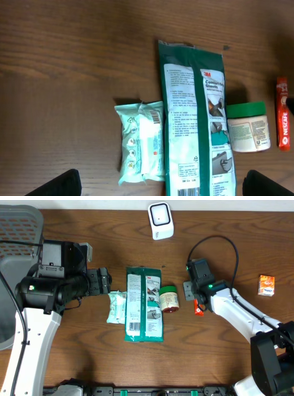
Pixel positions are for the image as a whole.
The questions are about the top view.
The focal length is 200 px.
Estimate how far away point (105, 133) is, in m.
0.318
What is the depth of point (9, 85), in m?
0.286
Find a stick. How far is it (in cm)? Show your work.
Location: (283, 113)
Endpoints: (281, 77), (284, 150)
Span in the image = √((284 − 281)² + (150 − 77)²) = 73 px
True span ≈ 15.0 cm
Depth = focal length × true span ÷ span in the image = 200 × 15.0 ÷ 73 = 41.1 cm
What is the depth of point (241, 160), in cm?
38.3
